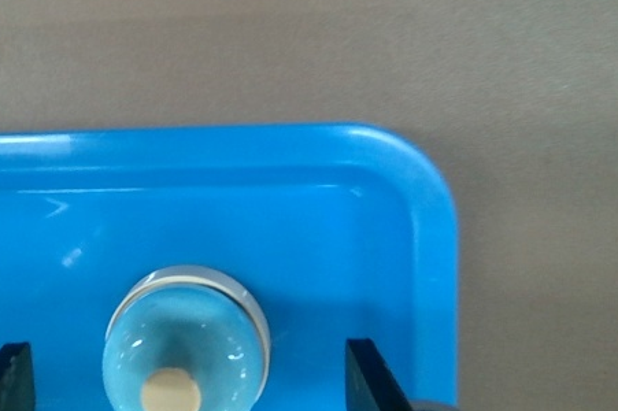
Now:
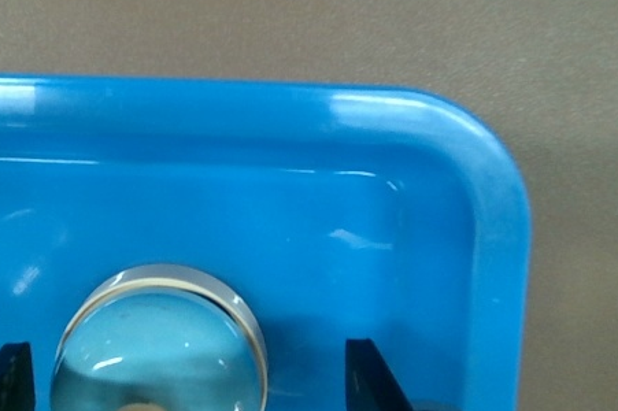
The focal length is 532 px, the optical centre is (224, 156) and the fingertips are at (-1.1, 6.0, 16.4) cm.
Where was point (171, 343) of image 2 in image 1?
[190, 324]
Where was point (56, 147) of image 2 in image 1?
[89, 180]
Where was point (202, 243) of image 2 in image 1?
[212, 246]
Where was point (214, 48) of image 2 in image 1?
[211, 94]
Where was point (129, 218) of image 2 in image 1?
[154, 230]
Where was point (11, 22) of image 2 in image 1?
[55, 85]
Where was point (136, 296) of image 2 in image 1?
[163, 290]
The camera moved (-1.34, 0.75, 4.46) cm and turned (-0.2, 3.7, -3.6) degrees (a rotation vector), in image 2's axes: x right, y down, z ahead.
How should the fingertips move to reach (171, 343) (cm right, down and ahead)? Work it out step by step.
In image 1: (190, 324)
Lens distortion: small
With the camera's turn undone = (190, 324) rotated by (0.2, -3.7, 3.6) degrees = (145, 320)
Parallax in x = 145 - 171 = -26 px
Pixels from centre = 145 - 224 = -79 px
Depth = (focal length * move right - pixels from centre * move ahead) / parallax = (532 * (-1.34) - (-79) * 4.46) / (-26) = (-712.88 - (-352.34)) / (-26) = -360.54 / (-26) = 13.9 cm
Right of the camera = (x - centre x) * depth / focal length = (171 - 224) * 13.9 / 532 = -1.4 cm
Down from the camera = (y - centre y) * depth / focal length = (343 - 156) * 13.9 / 532 = 4.9 cm
Offset = (right, down, depth) - fingertips = (-1.4, 4.9, 13.9) - (-1.1, 6.0, 16.4) = (-0.3, -1.1, -2.5) cm
Between the fingers? maybe
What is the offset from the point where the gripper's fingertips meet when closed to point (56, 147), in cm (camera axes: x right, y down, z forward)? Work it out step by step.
In image 1: (89, 180)
Lens distortion: small
With the camera's turn undone = (89, 180) rotated by (0.2, -3.7, 3.6) degrees = (51, 169)
Parallax in y = 169 - 147 = 22 px
Pixels from centre = 169 - 156 = 13 px
Depth = (focal length * move down - pixels from centre * move ahead) / parallax = (532 * 0.75 - 13 * 4.46) / 22 = (399 - 57.98) / 22 = 341.02 / 22 = 15.5 cm
Right of the camera = (x - centre x) * depth / focal length = (56 - 224) * 15.5 / 532 = -4.9 cm
Down from the camera = (y - centre y) * depth / focal length = (147 - 156) * 15.5 / 532 = -0.3 cm
Offset = (right, down, depth) - fingertips = (-4.9, -0.3, 15.5) - (-1.1, 6.0, 16.4) = (-3.8, -6.3, -0.9) cm
Between the fingers? no
